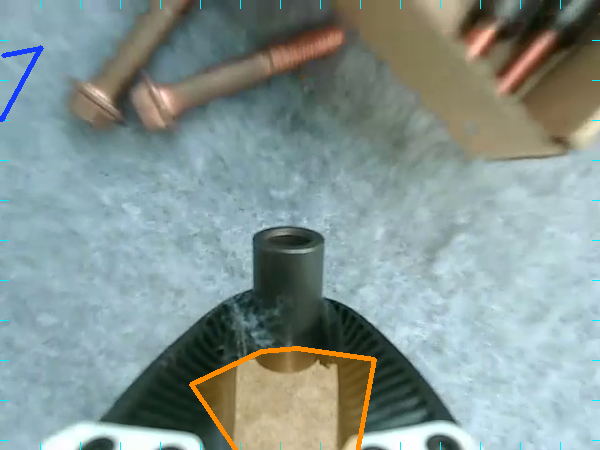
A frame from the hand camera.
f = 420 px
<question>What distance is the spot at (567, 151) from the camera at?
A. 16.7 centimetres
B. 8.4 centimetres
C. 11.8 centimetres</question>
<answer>C</answer>
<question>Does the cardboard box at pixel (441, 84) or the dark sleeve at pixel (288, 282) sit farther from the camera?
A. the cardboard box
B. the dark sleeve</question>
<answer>A</answer>
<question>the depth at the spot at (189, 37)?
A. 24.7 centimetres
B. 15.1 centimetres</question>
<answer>B</answer>
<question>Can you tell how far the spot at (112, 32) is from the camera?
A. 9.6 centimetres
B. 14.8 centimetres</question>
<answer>B</answer>
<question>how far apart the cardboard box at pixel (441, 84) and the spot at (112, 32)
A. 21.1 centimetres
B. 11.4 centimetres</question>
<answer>B</answer>
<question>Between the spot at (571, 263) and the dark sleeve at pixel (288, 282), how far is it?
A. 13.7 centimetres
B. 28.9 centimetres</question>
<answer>A</answer>
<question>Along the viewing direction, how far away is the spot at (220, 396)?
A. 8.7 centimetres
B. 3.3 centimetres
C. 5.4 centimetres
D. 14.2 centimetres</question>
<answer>A</answer>
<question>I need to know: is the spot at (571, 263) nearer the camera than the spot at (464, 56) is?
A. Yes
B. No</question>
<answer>B</answer>
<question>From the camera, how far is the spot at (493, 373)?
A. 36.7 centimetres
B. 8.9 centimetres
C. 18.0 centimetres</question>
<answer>C</answer>
